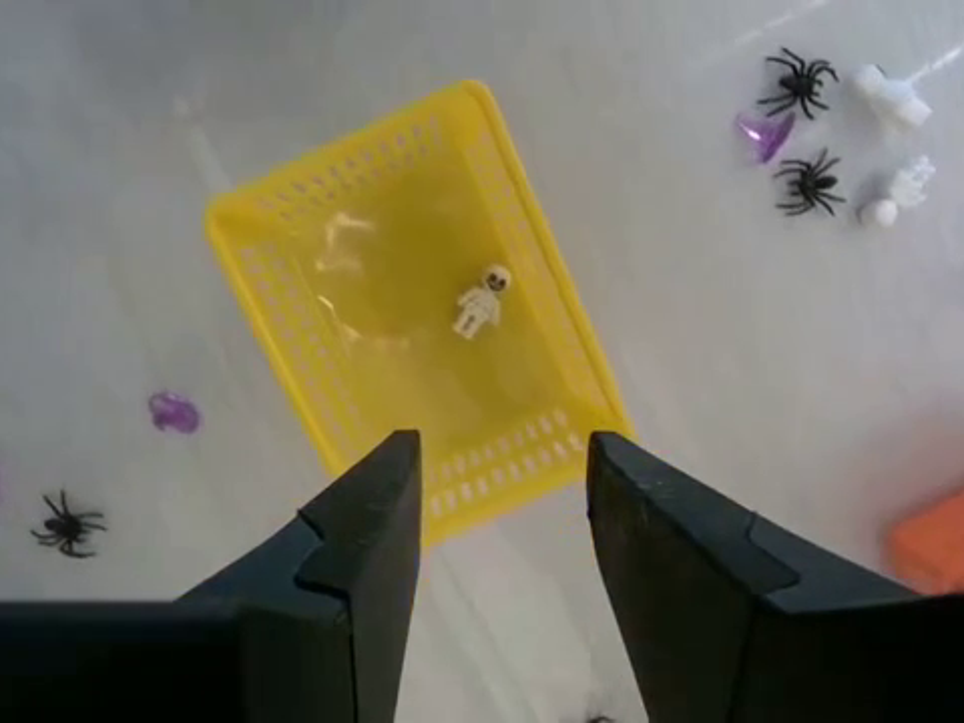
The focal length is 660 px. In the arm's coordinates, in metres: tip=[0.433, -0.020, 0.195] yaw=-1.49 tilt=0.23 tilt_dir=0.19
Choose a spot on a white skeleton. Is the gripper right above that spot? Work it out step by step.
White skeleton: pixel (483, 304)
Going straight down, the gripper lands at: (493, 344)
Error right in the image ≈ -0.006 m
Error up in the image ≈ 0.019 m
Image right, in the arm's axes = (cos(yaw), sin(yaw)) = (cos(-1.49), sin(-1.49)) = (0.081, -0.997)
Image up, in the arm's axes = (-sin(yaw), cos(yaw)) = (0.997, 0.081)
Move = error right × image right + error up × image up = -0.006 × (0.081, -0.997) + 0.019 × (0.997, 0.081) = (0.018, 0.008) m
Target = tip + move = (0.433, -0.020) + (0.018, 0.008) = (0.451, -0.012) m
Distance to move = √(0.018² + 0.008²) = 0.01970 m
Lined up (within 0.02 m)? 0.01970 < 0.02, so yes
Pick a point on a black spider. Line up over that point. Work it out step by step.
Black spider: pixel (804, 83)
Going straight down, the gripper lands at: (493, 344)
Error right in the image ≈ 0.137 m
Error up in the image ≈ 0.115 m
Image right, in the arm's axes = (cos(yaw), sin(yaw)) = (cos(-1.49), sin(-1.49)) = (0.081, -0.997)
Image up, in the arm's axes = (-sin(yaw), cos(yaw)) = (0.997, 0.081)
Move = error right × image right + error up × image up = 0.137 × (0.081, -0.997) + 0.115 × (0.997, 0.081) = (0.126, -0.127) m
Target = tip + move = (0.433, -0.020) + (0.126, -0.127) = (0.559, -0.147) m
Distance to move = √(0.126² + (-0.127)²) = 0.179 m
Lined up already (within 0.02 m)? 0.179 ≥ 0.02, so no
